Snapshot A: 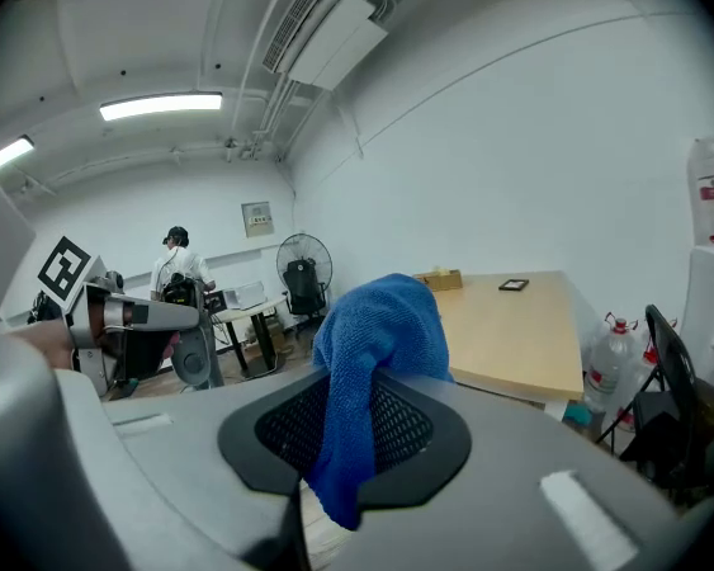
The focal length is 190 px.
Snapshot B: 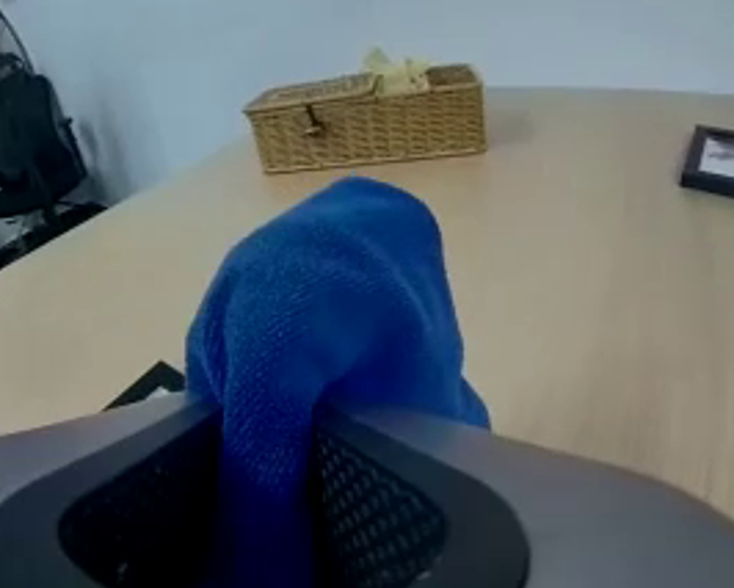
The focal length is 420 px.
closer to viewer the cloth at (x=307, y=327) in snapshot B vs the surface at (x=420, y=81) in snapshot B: the cloth at (x=307, y=327) in snapshot B
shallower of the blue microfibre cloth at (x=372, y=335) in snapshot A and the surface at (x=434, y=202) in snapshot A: the blue microfibre cloth at (x=372, y=335) in snapshot A
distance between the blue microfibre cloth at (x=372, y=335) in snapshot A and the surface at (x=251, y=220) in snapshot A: 346 centimeters
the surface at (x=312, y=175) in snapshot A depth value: 255 centimeters
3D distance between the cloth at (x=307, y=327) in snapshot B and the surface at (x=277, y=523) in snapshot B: 5 centimeters
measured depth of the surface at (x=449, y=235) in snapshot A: 133 centimeters
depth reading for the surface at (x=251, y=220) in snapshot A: 285 centimeters
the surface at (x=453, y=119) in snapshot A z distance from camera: 98 centimeters
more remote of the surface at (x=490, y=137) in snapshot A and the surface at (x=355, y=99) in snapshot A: the surface at (x=355, y=99) in snapshot A
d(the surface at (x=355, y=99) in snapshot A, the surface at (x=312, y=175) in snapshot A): 127 centimeters
